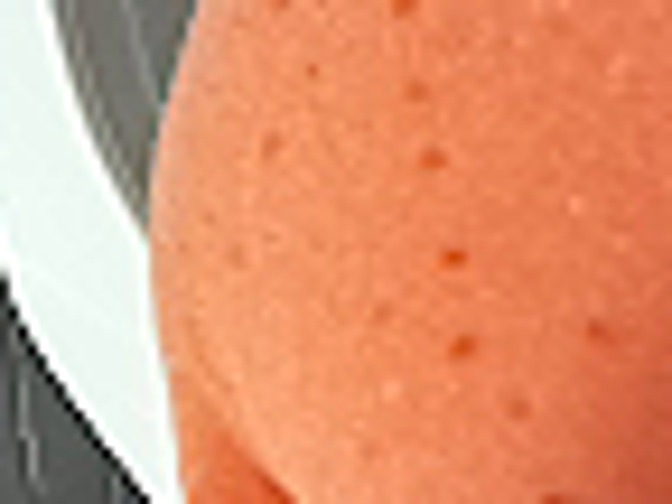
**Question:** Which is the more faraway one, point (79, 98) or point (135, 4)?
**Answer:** Point (135, 4)

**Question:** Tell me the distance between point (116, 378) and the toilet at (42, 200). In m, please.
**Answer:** 0.07 m

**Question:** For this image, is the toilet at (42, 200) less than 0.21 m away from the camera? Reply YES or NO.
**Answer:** NO

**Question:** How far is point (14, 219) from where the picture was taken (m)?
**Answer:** 0.30 m

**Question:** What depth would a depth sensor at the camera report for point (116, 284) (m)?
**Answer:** 0.26 m

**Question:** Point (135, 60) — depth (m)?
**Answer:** 0.28 m

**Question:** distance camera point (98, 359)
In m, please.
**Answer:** 0.28 m

